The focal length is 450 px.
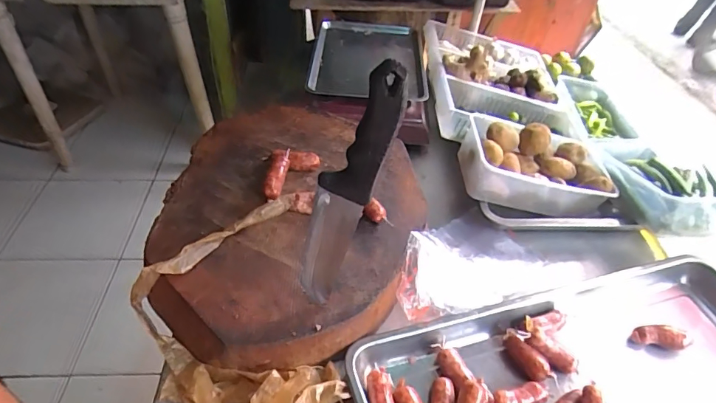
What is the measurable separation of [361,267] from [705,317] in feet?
1.682

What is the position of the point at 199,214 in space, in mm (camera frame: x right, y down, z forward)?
(-222, 18, 631)

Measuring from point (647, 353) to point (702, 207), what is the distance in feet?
0.765

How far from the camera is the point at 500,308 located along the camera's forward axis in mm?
622

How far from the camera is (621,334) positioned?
645 millimetres

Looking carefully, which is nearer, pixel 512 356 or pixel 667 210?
pixel 512 356

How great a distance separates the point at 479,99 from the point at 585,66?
0.352 meters

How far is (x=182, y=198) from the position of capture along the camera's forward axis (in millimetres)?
657

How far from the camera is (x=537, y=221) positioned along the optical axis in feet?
2.405

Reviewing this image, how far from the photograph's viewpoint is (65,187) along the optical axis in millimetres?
1759

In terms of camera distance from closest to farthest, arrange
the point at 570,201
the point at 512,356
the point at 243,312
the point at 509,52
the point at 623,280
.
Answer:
the point at 243,312
the point at 512,356
the point at 623,280
the point at 570,201
the point at 509,52

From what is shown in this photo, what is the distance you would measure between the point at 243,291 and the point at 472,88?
620 millimetres

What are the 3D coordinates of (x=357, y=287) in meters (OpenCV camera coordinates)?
(0.000, 0.108, 0.567)

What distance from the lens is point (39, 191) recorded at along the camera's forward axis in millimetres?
1770

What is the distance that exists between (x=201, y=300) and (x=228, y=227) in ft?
0.356

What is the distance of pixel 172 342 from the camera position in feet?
1.870

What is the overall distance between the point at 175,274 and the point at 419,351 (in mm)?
327

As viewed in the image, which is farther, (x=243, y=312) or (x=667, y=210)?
(x=667, y=210)

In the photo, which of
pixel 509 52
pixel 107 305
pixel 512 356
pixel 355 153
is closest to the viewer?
pixel 355 153

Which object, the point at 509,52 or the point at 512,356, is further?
the point at 509,52

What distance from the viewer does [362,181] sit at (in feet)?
1.306

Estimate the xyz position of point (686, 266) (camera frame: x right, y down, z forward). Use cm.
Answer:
(50.9, 10.0, 69.6)

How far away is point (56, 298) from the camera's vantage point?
4.549 ft
